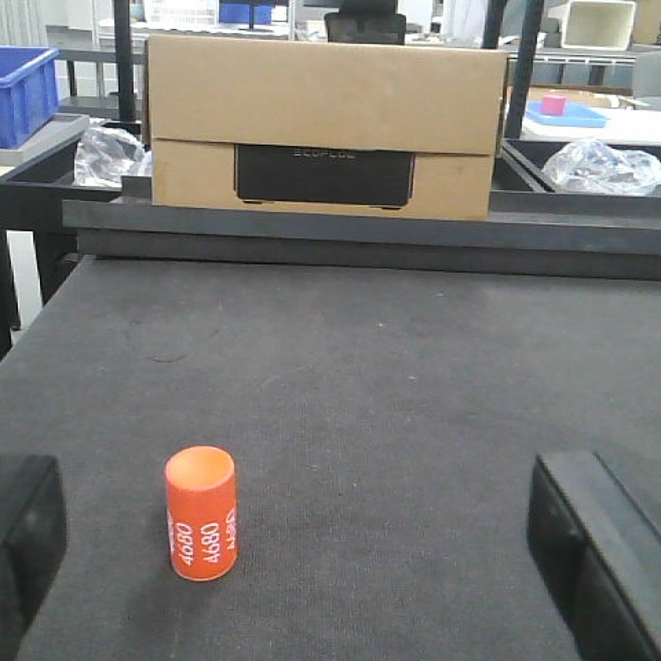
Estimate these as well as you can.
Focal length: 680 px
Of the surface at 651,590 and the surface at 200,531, the surface at 651,590 is higher.
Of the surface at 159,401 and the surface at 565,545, the surface at 159,401 is lower.
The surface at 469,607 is 0.0 centimeters above the table.
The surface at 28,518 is 30.8 centimeters above the table.
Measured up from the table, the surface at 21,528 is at 30.8 centimeters.
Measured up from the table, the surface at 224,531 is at 3.9 centimeters.
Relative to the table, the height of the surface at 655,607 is 31.4 centimeters.
